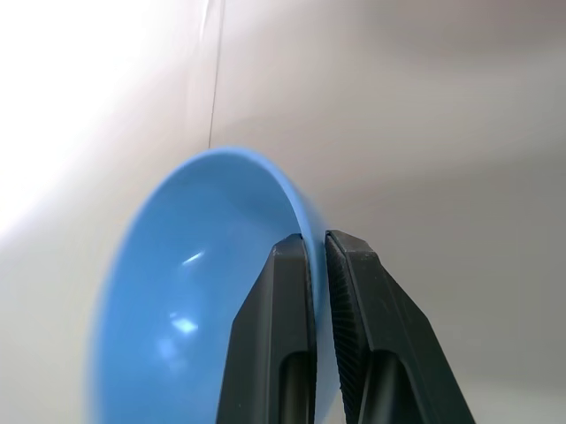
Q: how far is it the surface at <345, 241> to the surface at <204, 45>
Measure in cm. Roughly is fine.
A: 22
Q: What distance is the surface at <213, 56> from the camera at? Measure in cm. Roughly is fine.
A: 24
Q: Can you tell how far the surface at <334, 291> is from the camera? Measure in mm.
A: 79
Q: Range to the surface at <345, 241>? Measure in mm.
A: 85
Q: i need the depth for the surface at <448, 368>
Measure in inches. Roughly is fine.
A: 2
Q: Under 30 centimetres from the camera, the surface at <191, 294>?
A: Yes
